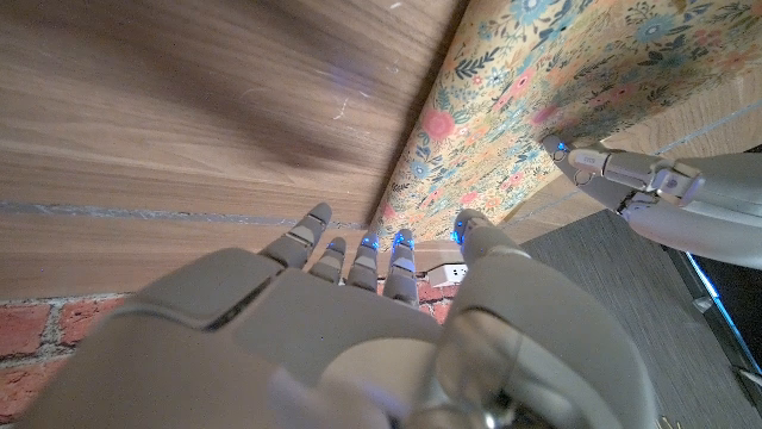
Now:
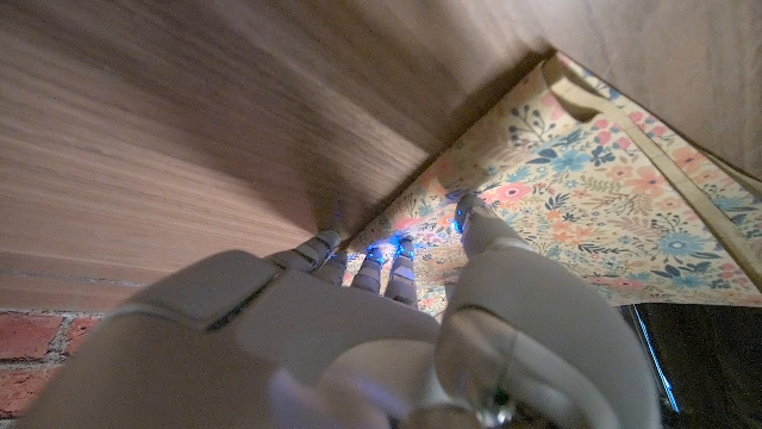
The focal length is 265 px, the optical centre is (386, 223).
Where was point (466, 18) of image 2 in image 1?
out of view
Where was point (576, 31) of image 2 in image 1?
out of view
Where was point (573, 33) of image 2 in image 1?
out of view
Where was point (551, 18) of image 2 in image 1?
out of view
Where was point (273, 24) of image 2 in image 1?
out of view
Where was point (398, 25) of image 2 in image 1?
out of view
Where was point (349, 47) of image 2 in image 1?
out of view
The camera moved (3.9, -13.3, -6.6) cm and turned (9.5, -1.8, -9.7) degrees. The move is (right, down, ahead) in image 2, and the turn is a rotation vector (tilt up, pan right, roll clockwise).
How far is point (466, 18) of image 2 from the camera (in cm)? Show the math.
Same point in image 1: out of view, so can't triangulate
Estimated depth ≈ 7.4 cm
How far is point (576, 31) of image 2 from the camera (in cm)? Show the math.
Same point in image 1: out of view, so can't triangulate
Estimated depth ≈ 7.9 cm
